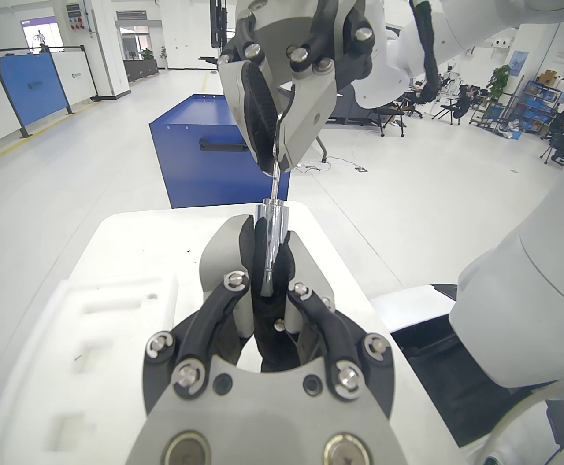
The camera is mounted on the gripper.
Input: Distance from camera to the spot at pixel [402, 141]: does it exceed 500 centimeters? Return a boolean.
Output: False
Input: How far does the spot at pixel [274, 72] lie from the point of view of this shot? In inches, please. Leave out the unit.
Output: 5.0
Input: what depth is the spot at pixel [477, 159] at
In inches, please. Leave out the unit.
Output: 127.9
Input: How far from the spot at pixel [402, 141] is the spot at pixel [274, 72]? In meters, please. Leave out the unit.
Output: 4.559
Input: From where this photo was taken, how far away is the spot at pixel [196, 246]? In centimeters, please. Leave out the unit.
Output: 51.7
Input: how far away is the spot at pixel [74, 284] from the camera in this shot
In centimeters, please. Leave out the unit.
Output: 36.9
